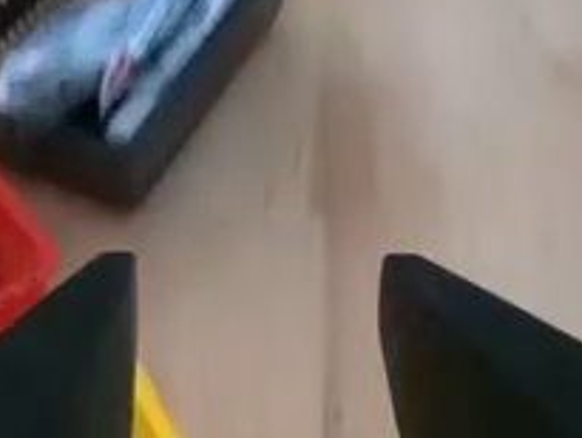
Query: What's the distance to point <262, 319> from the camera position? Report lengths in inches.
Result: 12.3 inches.
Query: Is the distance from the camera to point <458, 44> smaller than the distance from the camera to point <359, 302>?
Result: No.
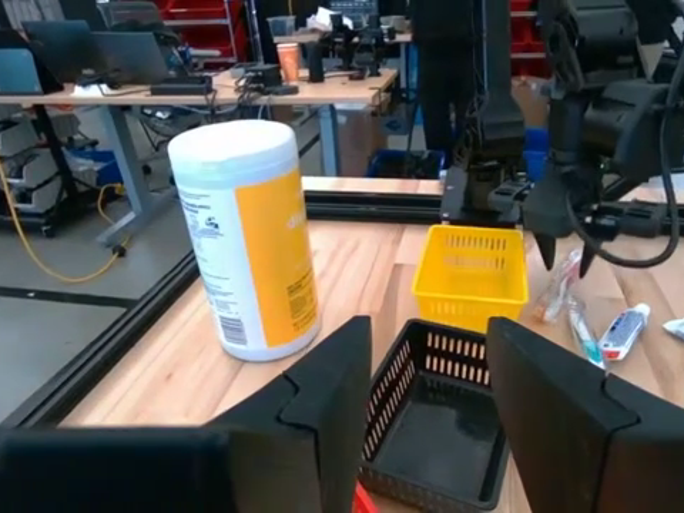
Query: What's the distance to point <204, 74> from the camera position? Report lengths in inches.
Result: 90.4 inches.
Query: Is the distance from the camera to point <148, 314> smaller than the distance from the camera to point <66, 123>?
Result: Yes.
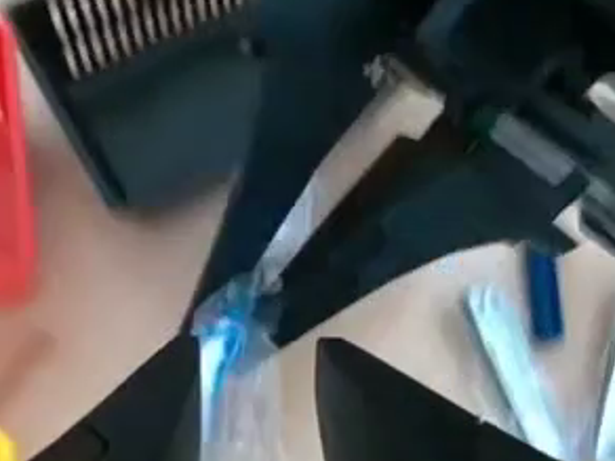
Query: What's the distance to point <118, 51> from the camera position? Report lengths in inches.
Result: 12.4 inches.
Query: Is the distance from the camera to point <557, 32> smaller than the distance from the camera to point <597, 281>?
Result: Yes.
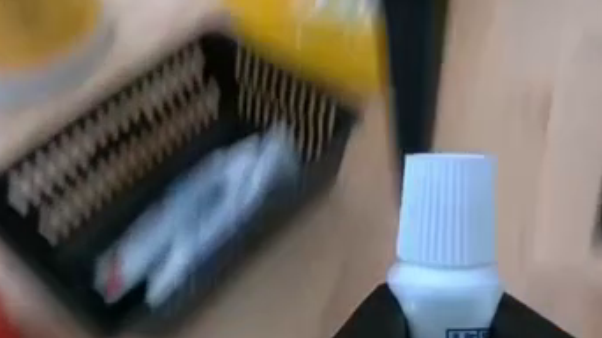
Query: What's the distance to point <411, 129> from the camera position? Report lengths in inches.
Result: 5.3 inches.
